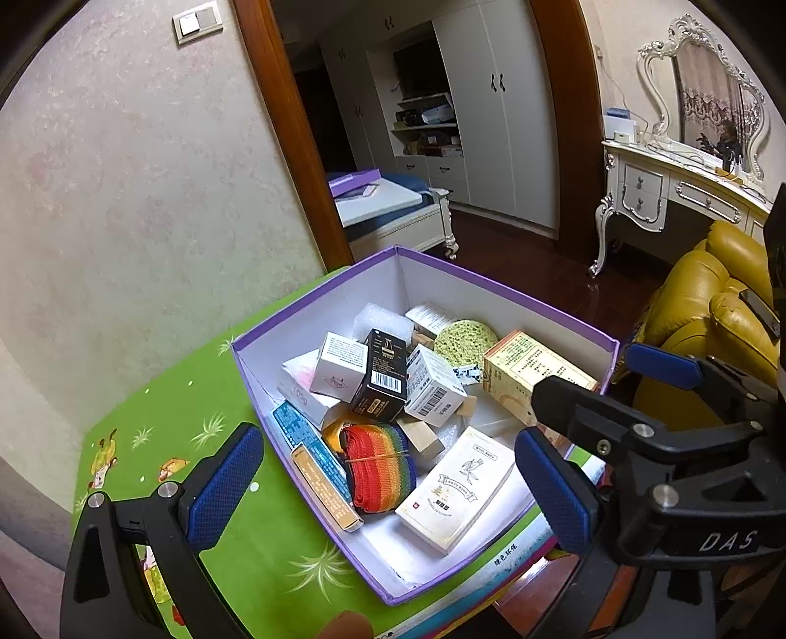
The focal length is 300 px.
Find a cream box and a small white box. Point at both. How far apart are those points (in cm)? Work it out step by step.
Cream box: pixel (451, 498), depth ≈ 18.5 cm
Small white box: pixel (342, 358), depth ≈ 22.0 cm
Offset in the image plane ≈ 12.3 cm
Depth offset = 22.0 − 18.5 = 3.5 cm
Total distance = √(offset in the image plane² + depth offset²) = √(12.3² + 3.5²) = 12.8 cm
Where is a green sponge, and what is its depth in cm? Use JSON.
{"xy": [462, 342], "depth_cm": 28.9}
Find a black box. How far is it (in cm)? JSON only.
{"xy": [380, 395], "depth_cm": 21.7}
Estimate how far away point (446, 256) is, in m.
1.798
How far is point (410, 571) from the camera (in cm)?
18.6
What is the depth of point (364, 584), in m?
0.189
